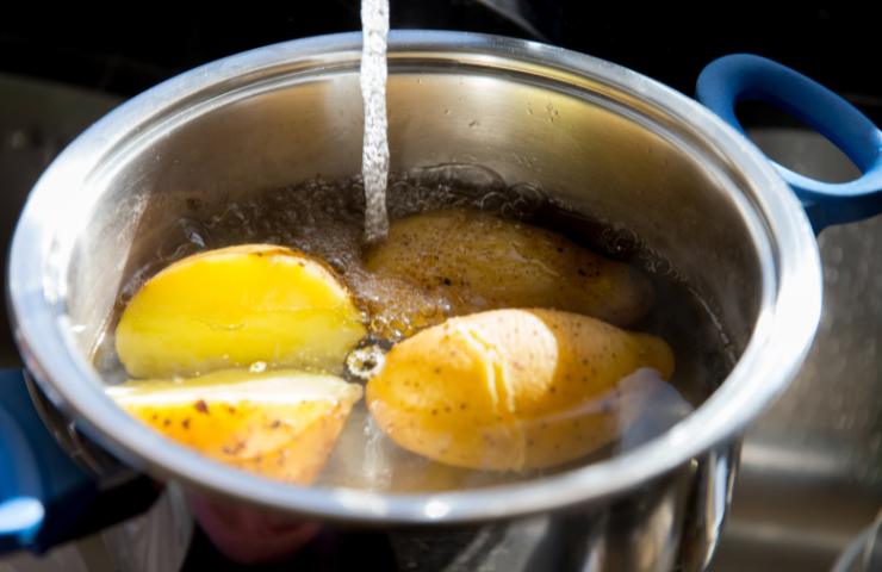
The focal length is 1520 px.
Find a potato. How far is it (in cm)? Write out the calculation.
Position in the image: (513, 389)
Endpoints: (367, 403), (672, 370)
Span in the image = √((672 - 367)² + (403 - 370)²) = 307 px
True span ≈ 8.5 cm
Depth = focal length × true span / span in the image = 1520 × 8.5 / 307 = 42.1 cm
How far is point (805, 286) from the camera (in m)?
0.40
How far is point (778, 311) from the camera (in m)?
0.40
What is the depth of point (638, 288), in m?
0.48
